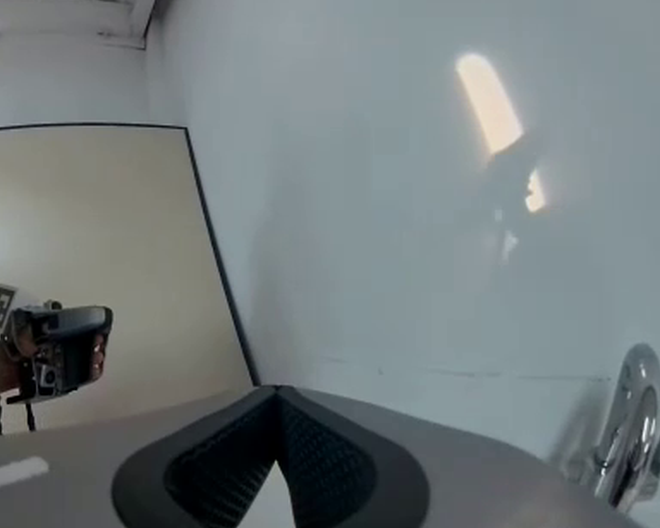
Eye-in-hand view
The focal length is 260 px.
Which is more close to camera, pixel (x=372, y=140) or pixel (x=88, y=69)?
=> The nearer to the camera, of pixel (x=372, y=140) and pixel (x=88, y=69), is pixel (x=372, y=140).
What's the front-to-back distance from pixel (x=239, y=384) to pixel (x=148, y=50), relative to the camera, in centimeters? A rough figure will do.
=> Measured from the camera, pixel (x=148, y=50) sits behind pixel (x=239, y=384) by 35cm.
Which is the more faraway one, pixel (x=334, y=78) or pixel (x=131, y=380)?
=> Out of pixel (x=334, y=78) and pixel (x=131, y=380), the one further from the camera is pixel (x=131, y=380).
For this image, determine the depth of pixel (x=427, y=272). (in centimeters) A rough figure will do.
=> Relative to the camera, pixel (x=427, y=272) sits at a depth of 38cm.
